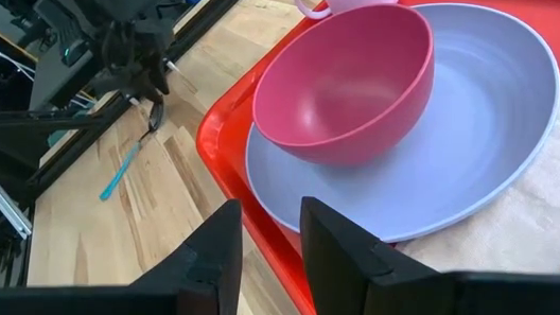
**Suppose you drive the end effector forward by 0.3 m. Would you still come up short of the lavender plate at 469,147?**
No

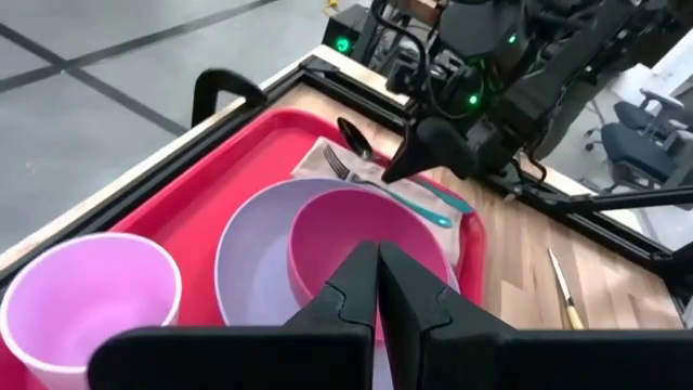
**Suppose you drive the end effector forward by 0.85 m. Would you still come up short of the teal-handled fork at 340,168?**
No

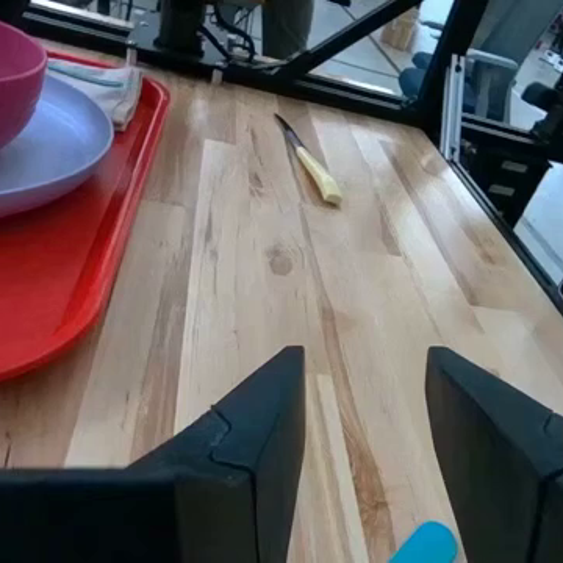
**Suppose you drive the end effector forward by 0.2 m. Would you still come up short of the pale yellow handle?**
Yes

